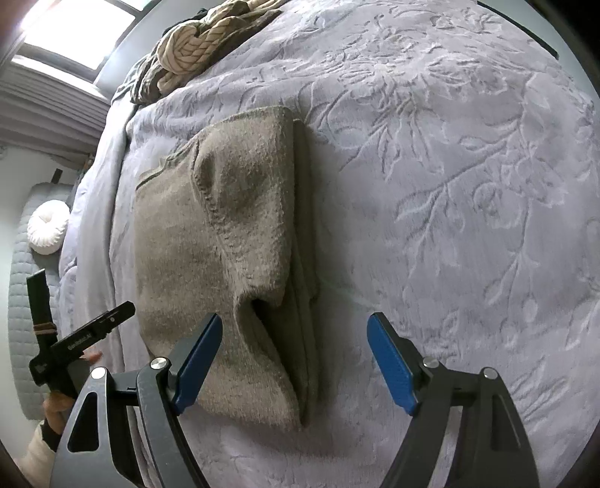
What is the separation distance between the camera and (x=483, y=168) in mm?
101

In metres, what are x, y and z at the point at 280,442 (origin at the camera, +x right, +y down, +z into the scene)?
(-0.011, 0.150, 0.141)

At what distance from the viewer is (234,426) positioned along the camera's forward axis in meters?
0.166

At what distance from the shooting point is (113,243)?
397 mm

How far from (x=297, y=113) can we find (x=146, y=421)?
23.3 centimetres

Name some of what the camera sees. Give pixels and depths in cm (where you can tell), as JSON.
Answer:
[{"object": "white round cushion", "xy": [47, 227]}, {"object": "bed", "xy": [387, 206], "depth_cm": 14.1}]

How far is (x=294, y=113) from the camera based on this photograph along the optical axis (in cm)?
18.5

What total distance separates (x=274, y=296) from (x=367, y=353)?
0.070 m

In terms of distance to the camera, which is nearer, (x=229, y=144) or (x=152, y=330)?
(x=229, y=144)

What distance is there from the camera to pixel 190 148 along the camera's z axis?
0.228m

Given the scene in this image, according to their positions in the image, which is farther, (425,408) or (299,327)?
(299,327)

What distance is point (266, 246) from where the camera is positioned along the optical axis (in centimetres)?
15.0

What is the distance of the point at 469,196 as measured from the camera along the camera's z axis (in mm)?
108

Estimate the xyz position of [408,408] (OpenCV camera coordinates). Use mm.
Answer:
(40, 53, 60)

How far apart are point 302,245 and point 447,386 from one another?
131 millimetres

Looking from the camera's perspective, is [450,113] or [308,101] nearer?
[450,113]

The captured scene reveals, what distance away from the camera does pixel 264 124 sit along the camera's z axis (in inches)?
6.87

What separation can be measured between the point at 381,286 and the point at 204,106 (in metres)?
0.316
